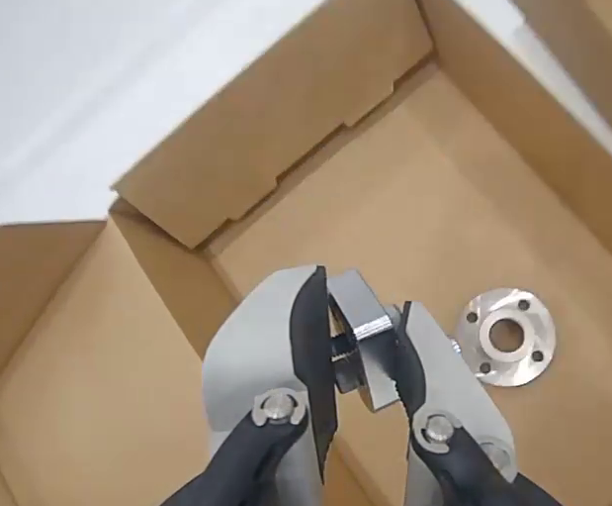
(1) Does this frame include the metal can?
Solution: No.
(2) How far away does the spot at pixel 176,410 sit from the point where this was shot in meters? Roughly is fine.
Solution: Maybe 0.26 m.
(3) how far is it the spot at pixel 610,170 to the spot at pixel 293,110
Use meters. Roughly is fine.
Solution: They're about 0.17 m apart.
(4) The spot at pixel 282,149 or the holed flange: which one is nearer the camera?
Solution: Going with the holed flange.
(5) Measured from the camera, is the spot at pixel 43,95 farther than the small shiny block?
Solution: Yes.
